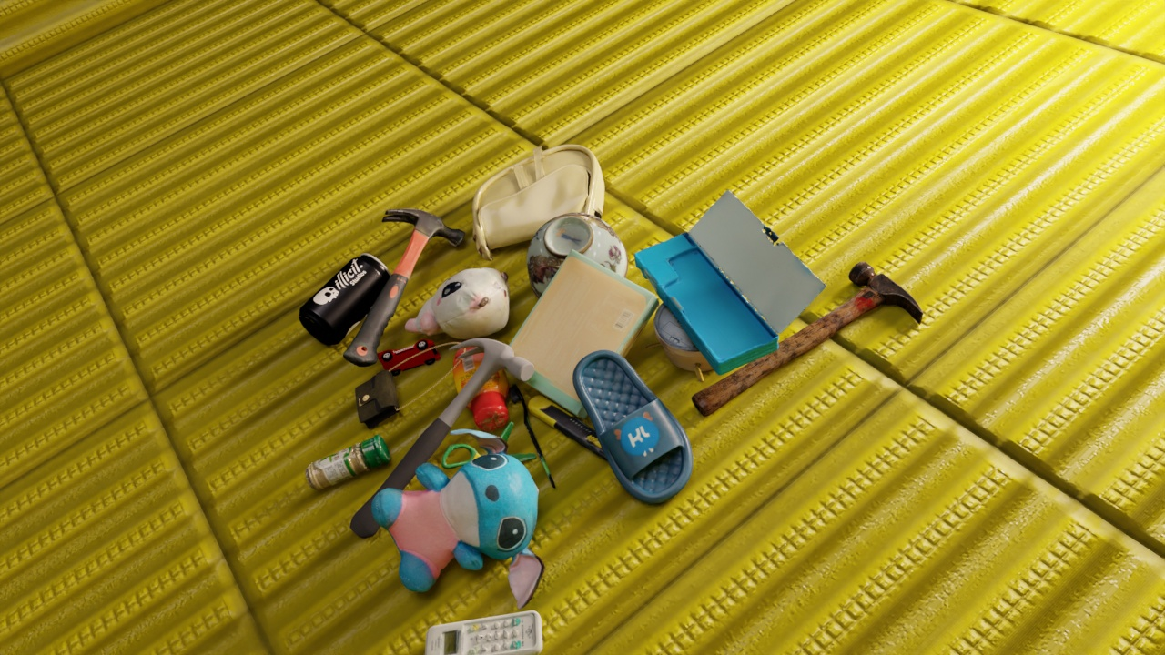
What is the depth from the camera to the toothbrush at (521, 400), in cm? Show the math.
Opposite edges: (510, 386), (555, 486)
Actual size parallel to the image plane ≈ 14.7 cm
Size in the image = √((555 - 510)² + (486 - 386)²) = 110 px
Focal length ≈ 840 px
Depth = focal length × actual size / size in the image = 840 × 14.7 / 110 = 112.3 cm
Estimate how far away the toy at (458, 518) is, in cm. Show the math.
Opposite edges: (452, 431), (521, 607)
Actual size parallel to the image plane ≈ 22.7 cm
Size in the image = √((521 - 452)² + (607 - 431)²) = 189 px
Depth = focal length × actual size / size in the image = 840 × 22.7 / 189 = 100.9 cm
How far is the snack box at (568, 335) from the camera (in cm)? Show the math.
Opposite edges: (617, 273), (540, 393)
Actual size parallel to the image plane ≈ 19.6 cm
Size in the image = √((617 - 540)² + (393 - 273)²) = 143 px
Depth = focal length × actual size / size in the image = 840 × 19.6 / 143 = 115.1 cm
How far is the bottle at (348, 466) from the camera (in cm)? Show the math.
Opposite edges: (307, 481), (387, 447)
Actual size parallel to the image plane ≈ 11.8 cm
Size in the image = √((387 - 307)² + (481 - 447)²) = 87 px
Depth = focal length × actual size / size in the image = 840 × 11.8 / 87 = 113.9 cm
